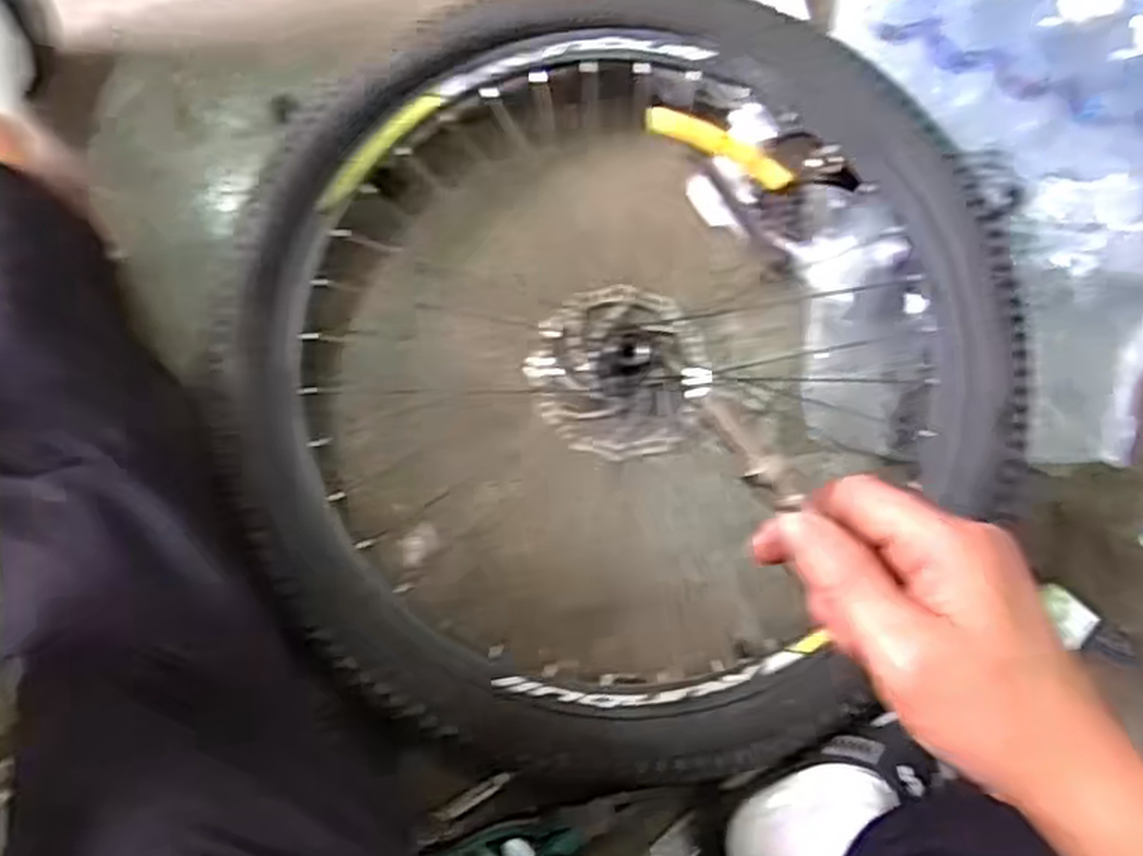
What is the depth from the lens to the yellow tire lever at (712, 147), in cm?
79.8
